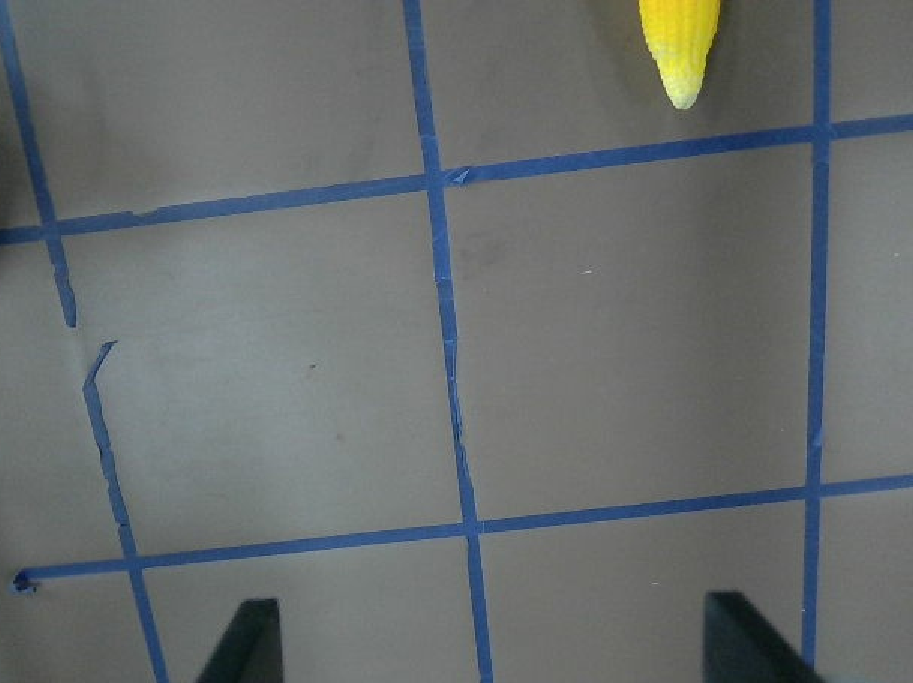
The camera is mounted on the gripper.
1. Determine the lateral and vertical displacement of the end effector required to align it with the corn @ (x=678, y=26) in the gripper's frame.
right by 11.8cm; up by 21.7cm
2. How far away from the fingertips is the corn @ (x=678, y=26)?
approx. 34.6cm
